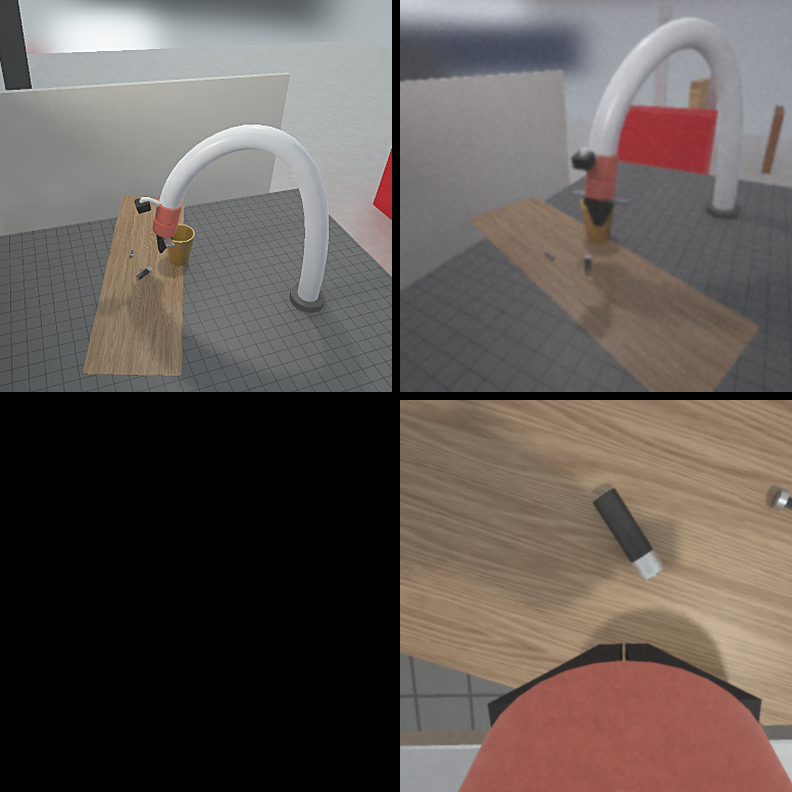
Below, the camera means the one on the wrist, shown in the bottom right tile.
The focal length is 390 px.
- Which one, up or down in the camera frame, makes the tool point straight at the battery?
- Up.
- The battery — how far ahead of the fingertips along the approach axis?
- Roughly 2.7 inches.
